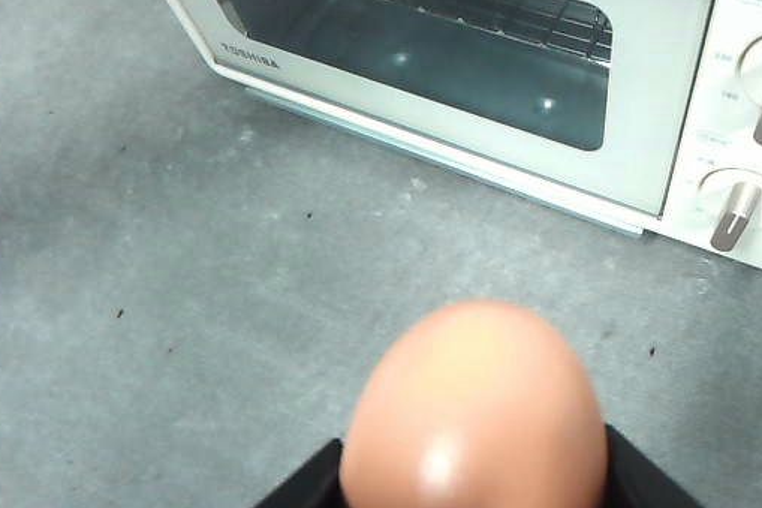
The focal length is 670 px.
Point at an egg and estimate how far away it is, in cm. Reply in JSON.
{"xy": [475, 459], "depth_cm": 8.7}
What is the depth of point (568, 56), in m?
0.42
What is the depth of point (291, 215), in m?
0.41
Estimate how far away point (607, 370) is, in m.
0.35
